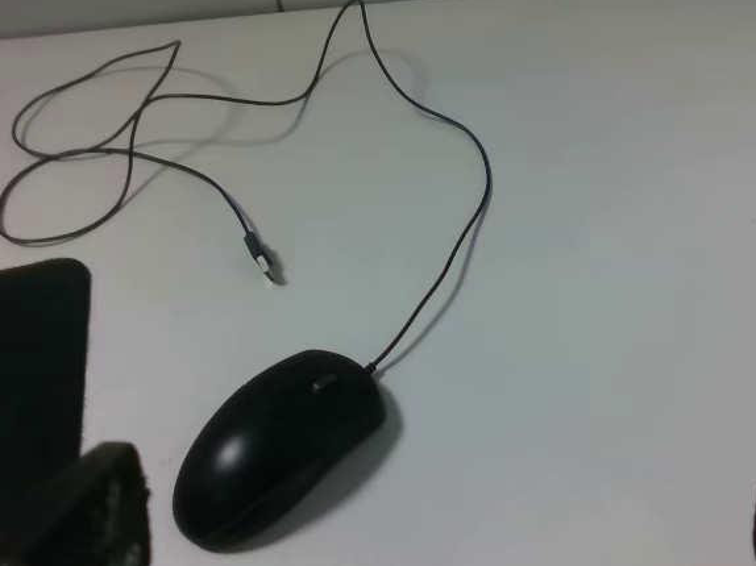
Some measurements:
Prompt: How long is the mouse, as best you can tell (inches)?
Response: 4.3 in

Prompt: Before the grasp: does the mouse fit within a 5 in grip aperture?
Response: yep

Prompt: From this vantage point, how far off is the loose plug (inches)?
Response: 18.6 in

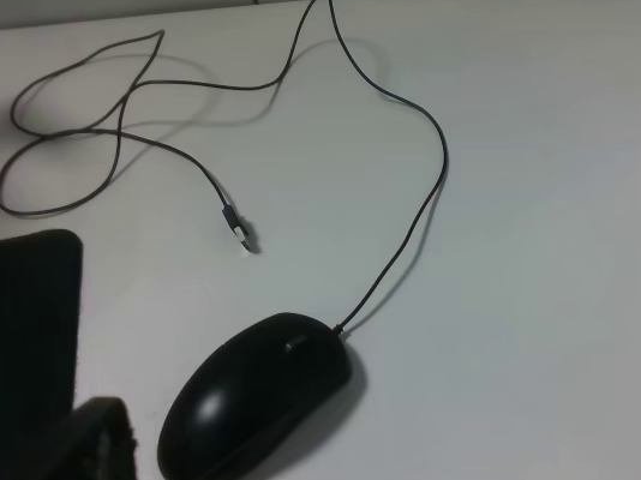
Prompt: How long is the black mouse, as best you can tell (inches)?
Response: 4.4 in

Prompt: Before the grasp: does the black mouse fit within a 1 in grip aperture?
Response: nope

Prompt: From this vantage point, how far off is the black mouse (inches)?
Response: 14.5 in

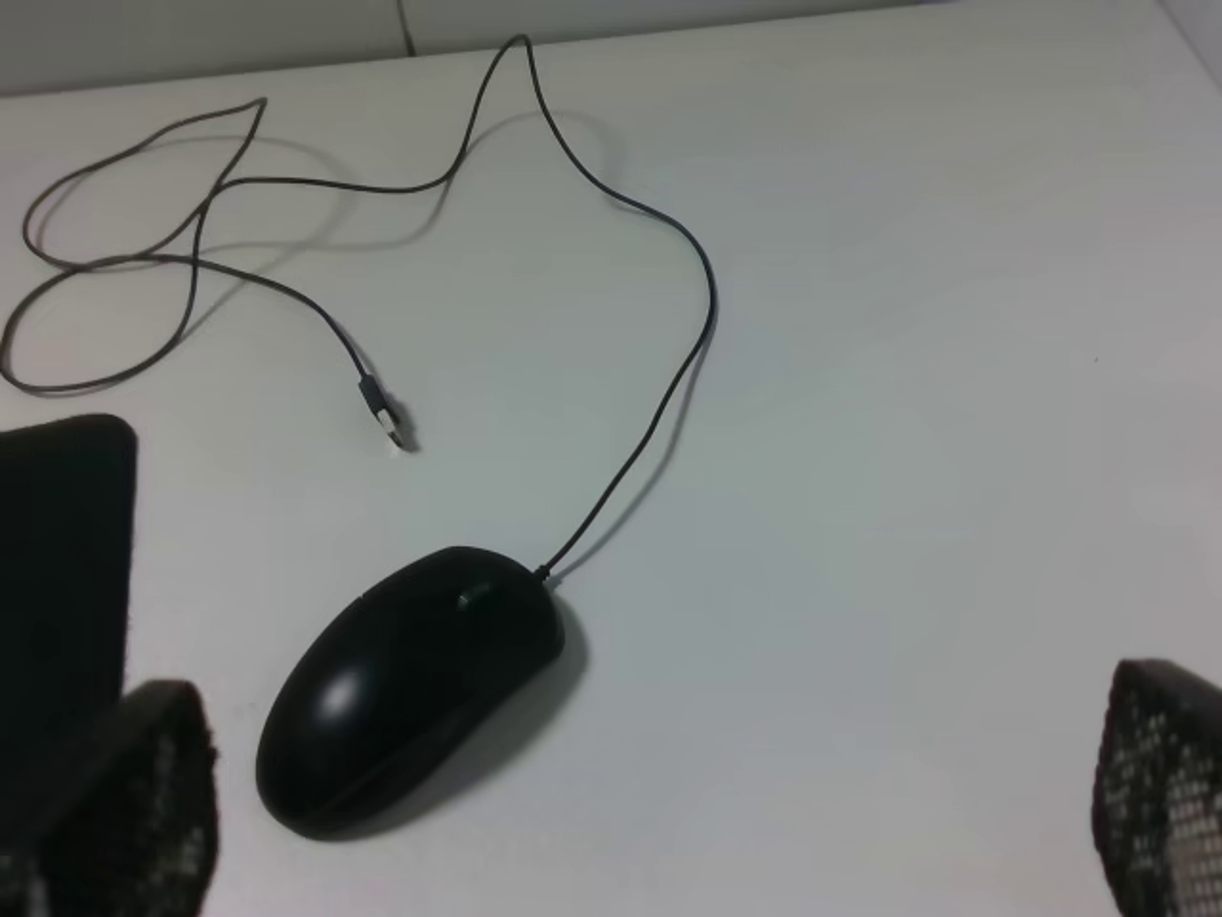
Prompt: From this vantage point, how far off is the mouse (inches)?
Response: 14.5 in

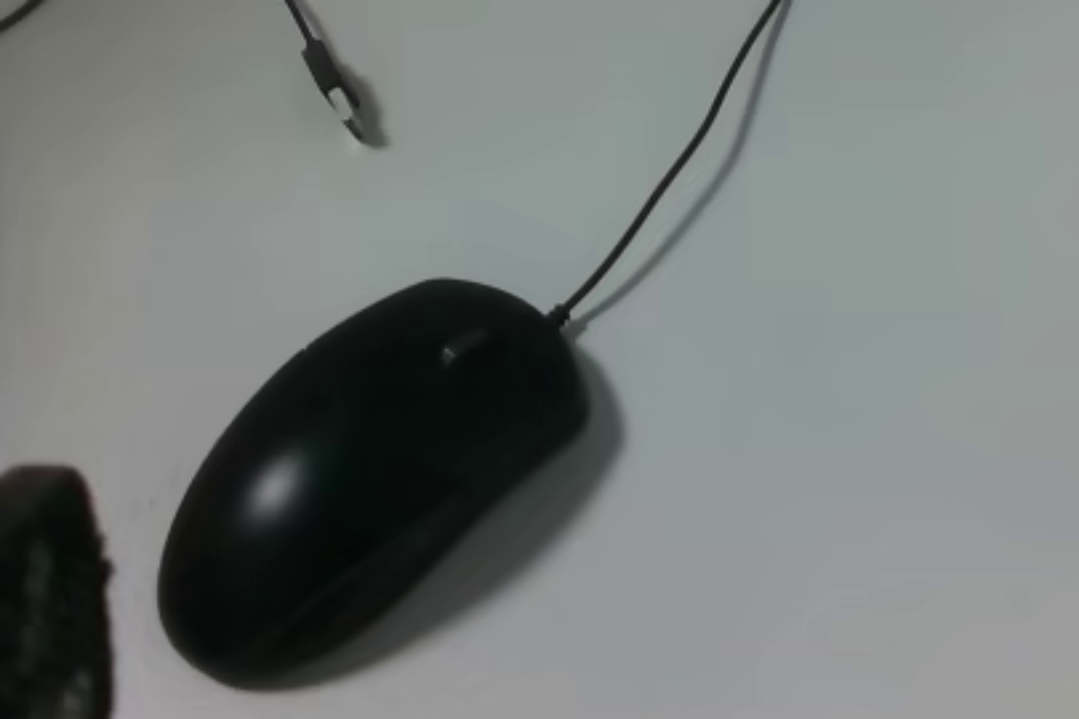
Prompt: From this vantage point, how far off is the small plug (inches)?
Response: 18.6 in

